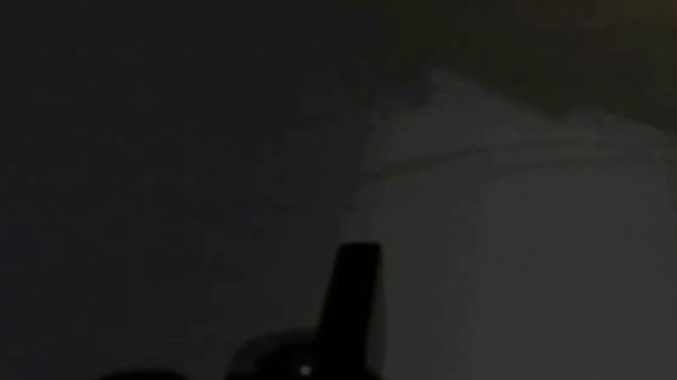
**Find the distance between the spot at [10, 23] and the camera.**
It's about 45.1 cm away.

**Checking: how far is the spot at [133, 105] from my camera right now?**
41.9 cm from the camera.

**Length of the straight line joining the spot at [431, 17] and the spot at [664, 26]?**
22.3 cm

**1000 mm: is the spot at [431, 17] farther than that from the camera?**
No

